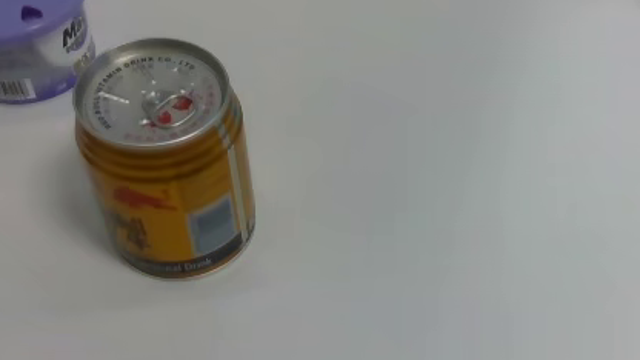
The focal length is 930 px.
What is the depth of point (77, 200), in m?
0.429
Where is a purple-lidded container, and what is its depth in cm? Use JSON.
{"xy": [23, 34], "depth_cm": 43.0}
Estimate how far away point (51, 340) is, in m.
0.383
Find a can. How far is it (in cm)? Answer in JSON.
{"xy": [160, 119], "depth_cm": 35.1}
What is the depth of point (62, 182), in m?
0.435
